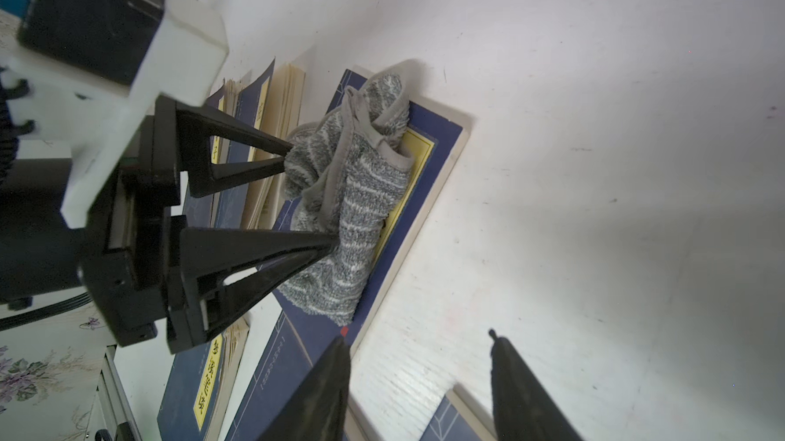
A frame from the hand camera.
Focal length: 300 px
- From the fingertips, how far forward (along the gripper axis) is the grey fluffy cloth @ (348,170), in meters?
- 0.114 m
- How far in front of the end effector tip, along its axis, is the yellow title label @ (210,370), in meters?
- 0.126 m
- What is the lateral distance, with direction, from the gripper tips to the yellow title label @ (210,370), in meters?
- left 0.204 m
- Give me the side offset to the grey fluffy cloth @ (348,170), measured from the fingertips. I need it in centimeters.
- left 4.1 cm
